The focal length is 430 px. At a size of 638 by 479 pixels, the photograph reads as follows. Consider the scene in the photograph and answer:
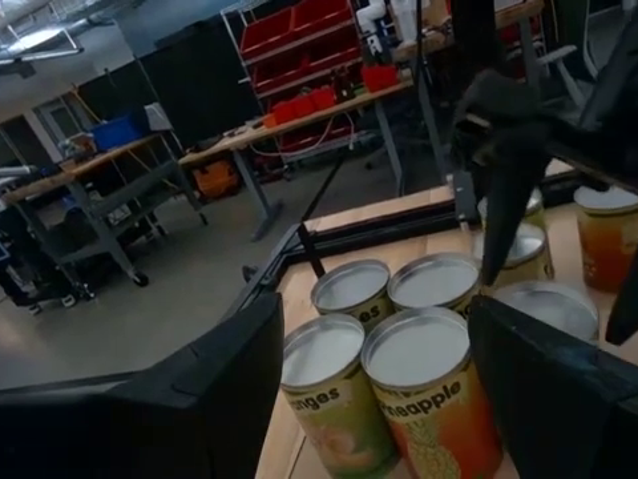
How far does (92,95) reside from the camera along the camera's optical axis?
4.636m

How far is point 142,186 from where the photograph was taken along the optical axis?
3.776 meters

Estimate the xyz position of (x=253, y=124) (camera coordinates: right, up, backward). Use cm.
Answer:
(-54.9, 97.3, -369.6)

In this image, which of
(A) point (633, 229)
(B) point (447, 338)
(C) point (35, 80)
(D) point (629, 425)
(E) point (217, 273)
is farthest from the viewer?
(C) point (35, 80)

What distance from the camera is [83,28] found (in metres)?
4.893

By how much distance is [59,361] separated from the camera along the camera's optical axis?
2882 millimetres

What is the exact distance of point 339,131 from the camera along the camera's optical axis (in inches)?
141.50

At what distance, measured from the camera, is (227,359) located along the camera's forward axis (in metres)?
0.070

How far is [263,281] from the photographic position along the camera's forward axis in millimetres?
704

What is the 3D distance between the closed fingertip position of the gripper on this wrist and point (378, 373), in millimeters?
148

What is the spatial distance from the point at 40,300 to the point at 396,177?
3.182 metres

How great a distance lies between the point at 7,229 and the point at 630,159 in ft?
14.301

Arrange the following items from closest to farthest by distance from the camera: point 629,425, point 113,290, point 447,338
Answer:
point 629,425 → point 447,338 → point 113,290

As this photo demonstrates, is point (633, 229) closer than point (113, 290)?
Yes

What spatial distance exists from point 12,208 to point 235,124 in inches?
74.66

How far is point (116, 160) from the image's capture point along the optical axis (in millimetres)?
3860

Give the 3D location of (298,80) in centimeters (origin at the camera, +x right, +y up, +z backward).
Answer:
(-16.0, 128.0, -349.3)

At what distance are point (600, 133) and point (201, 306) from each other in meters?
2.784

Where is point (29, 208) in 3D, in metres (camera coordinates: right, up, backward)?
(-2.312, 0.250, -3.587)

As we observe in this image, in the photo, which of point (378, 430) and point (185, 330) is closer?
point (378, 430)

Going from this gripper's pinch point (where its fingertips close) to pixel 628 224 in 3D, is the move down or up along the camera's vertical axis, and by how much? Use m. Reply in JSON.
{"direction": "up", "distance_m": 0.034}

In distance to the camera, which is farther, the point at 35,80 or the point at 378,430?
the point at 35,80

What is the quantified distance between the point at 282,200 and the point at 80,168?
167.1 centimetres

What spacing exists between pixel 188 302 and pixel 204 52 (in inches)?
85.12

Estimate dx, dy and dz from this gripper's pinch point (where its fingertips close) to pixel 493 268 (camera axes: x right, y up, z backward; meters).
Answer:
(0.078, 0.005, -0.119)

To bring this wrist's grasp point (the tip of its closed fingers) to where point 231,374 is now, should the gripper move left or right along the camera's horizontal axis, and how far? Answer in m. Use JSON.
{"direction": "left", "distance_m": 0.031}

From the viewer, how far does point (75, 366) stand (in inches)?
106.91
